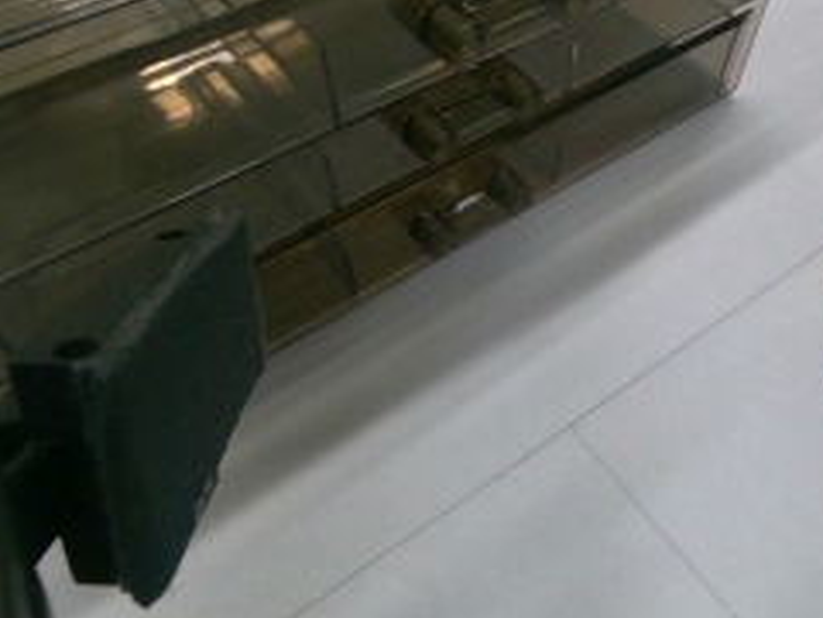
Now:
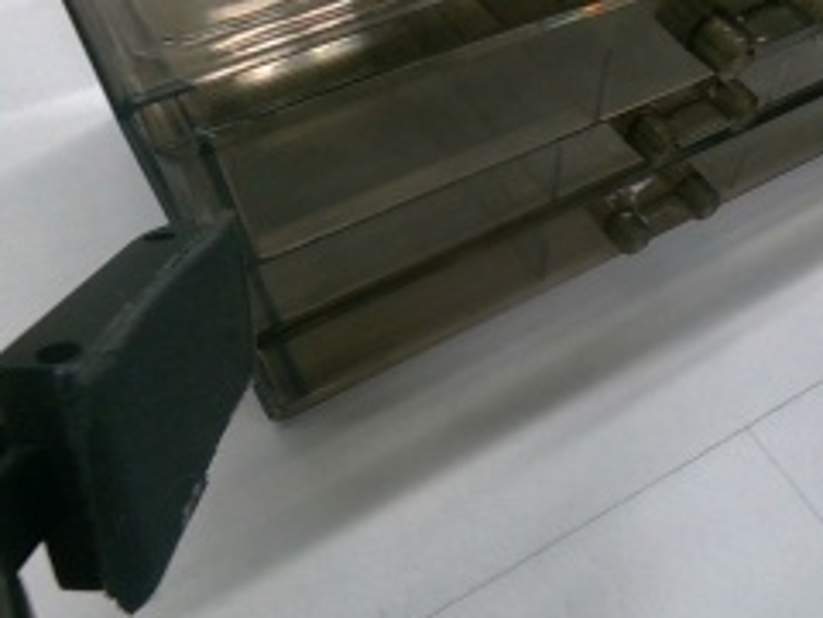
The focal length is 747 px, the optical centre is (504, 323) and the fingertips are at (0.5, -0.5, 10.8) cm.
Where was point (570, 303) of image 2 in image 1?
[390, 314]
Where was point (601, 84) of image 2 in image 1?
[329, 84]
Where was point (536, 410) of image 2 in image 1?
[350, 429]
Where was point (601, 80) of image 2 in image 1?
[328, 81]
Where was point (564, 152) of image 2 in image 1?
[330, 158]
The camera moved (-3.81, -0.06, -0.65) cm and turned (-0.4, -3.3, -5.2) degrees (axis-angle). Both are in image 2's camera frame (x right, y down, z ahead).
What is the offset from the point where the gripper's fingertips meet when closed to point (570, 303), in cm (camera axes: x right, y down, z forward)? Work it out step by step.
Match in image 1: (390, 314)
Lens distortion: small
Without the rotation = (390, 314) rotated by (0.4, 3.3, 5.2) degrees = (435, 301)
Parallax in x = 435 − 570 = -135 px
Pixels from centre = 435 − 504 = -69 px
Depth = (focal length × move right − pixels from centre × move ahead) / parallax = (747 × (-3.81) − (-69) × (-0.65)) / (-135) = (-2846.07 − 44.85) / (-135) = -2890.92 / (-135) = 21.4 cm
Right of the camera = (x − centre x) × depth / focal length = (570 − 504) × 21.4 / 747 = 1.9 cm
Down from the camera = (y − centre y) × depth / focal length = (303 − 323) × 21.4 / 747 = -0.6 cm
From the fingertips = (right, down, depth) − fingertips = (1.9, -0.6, 21.4) − (0.5, -0.5, 10.8) = (1.4, -0.1, 10.6) cm
Would the fingertips close on that exact spot? no
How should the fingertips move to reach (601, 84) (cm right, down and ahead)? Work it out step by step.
Match in image 1: (329, 84)
Lens distortion: small
Without the rotation = (329, 84) rotated by (0.4, 3.3, 5.2) degrees = (396, 68)
Parallax in x = 396 − 601 = -205 px
Pixels from centre = 396 − 504 = -108 px
Depth = (focal length × move right − pixels from centre × move ahead) / parallax = (747 × (-3.81) − (-108) × (-0.65)) / (-205) = (-2846.07 − 70.2) / (-205) = -2916.27 / (-205) = 14.2 cm
Right of the camera = (x − centre x) × depth / focal length = (601 − 504) × 14.2 / 747 = 1.8 cm
Down from the camera = (y − centre y) × depth / focal length = (84 − 323) × 14.2 / 747 = -4.5 cm
From the fingertips = (right, down, depth) − fingertips = (1.8, -4.5, 14.2) − (0.5, -0.5, 10.8) = (1.3, -4.0, 3.4) cm
Would the fingertips close on that exact spot? no
